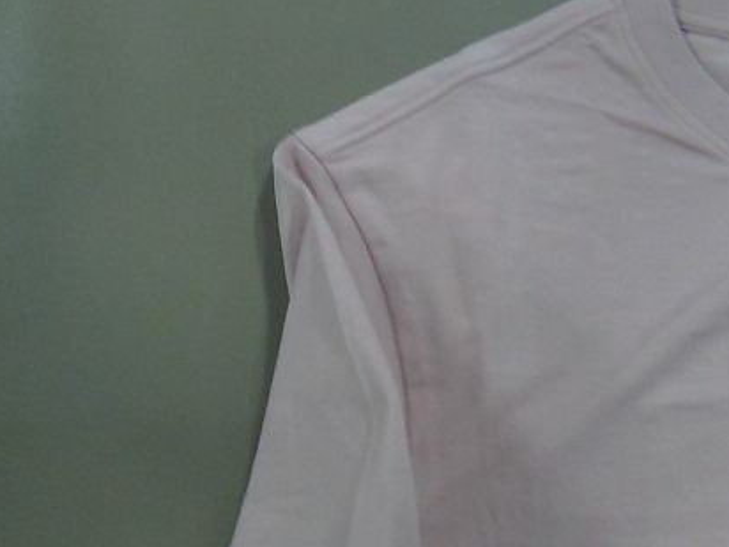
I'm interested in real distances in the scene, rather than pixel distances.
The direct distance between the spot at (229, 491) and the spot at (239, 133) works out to 12.7 cm.
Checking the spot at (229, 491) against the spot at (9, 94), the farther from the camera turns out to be the spot at (9, 94).
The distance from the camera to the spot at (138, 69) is 31.2 cm.
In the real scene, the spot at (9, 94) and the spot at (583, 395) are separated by 23.5 cm, point to point.
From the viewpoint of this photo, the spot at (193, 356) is 27.4 cm away.
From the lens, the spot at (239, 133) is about 30.2 cm away.
